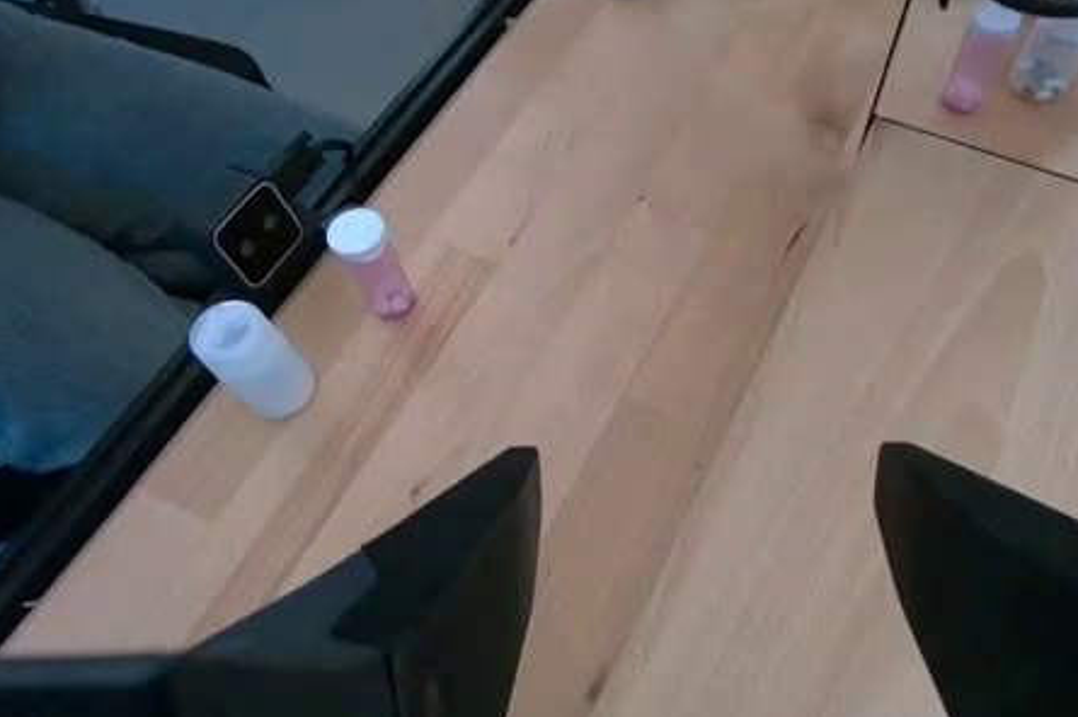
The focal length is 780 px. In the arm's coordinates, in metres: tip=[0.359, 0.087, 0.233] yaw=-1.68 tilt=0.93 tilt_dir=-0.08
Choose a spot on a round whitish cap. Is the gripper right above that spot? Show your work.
Round whitish cap: at (357, 228)
Spot straight below the gripper: (697, 698)
Error right in the image ≈ -0.153 m
Error up in the image ≈ 0.195 m
Image right, in the arm's axes = (cos(yaw), sin(yaw)) = (cos(-1.68), sin(-1.68)) = (-0.109, -0.994)
Image up, in the arm's axes = (-sin(yaw), cos(yaw)) = (0.994, -0.109)
Move = error right × image right + error up × image up = -0.153 × (-0.109, -0.994) + 0.195 × (0.994, -0.109) = (0.211, 0.131) m
Goal = tip + move = (0.359, 0.087) + (0.211, 0.131) = (0.570, 0.218) m
Distance to move = √(0.211² + 0.131²) = 0.248 m
Lined up (within 0.02 m)? 0.248 ≥ 0.02, so no
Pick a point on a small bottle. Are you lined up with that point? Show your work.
Small bottle: at (241, 342)
Spot straight below the gripper: (697, 698)
Error right in the image ≈ -0.193 m
Error up in the image ≈ 0.137 m
Image right, in the arm's axes = (cos(yaw), sin(yaw)) = (cos(-1.68), sin(-1.68)) = (-0.109, -0.994)
Image up, in the arm's axes = (-sin(yaw), cos(yaw)) = (0.994, -0.109)
Move = error right × image right + error up × image up = -0.193 × (-0.109, -0.994) + 0.137 × (0.994, -0.109) = (0.157, 0.177) m
Goal = tip + move = (0.359, 0.087) + (0.157, 0.177) = (0.516, 0.264) m
Distance to move = √(0.157² + 0.177²) = 0.237 m
Lined up (within 0.02 m)? 0.237 ≥ 0.02, so no
